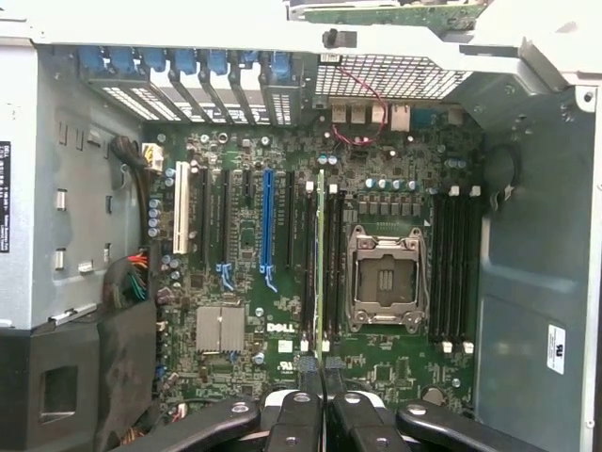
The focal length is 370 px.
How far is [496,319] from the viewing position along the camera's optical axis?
0.33m

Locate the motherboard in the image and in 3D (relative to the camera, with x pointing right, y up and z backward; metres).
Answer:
[245,282], at (-0.053, -0.051, -0.359)

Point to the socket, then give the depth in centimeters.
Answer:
[385,279], 35.7 centimeters

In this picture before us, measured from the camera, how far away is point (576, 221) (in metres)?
0.23

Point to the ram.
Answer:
(321,254)

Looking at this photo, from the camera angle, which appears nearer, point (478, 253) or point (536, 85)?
point (536, 85)

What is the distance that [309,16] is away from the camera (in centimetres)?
30.6

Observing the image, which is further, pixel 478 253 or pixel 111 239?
pixel 478 253

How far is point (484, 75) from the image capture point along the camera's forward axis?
0.834 feet

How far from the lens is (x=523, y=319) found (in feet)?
0.95

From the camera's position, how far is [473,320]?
0.36 m

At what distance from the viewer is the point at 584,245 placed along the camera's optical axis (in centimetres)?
22.7

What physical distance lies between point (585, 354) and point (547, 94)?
0.519 feet

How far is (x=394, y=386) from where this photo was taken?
0.36 metres

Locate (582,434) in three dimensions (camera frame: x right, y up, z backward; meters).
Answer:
(0.165, -0.119, -0.215)

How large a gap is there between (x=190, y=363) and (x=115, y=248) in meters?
0.13

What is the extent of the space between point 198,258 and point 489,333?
0.921 ft

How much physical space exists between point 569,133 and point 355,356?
25.4 centimetres

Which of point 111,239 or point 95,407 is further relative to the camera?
point 111,239

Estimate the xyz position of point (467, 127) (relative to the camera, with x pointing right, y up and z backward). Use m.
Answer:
(0.163, 0.100, -0.358)
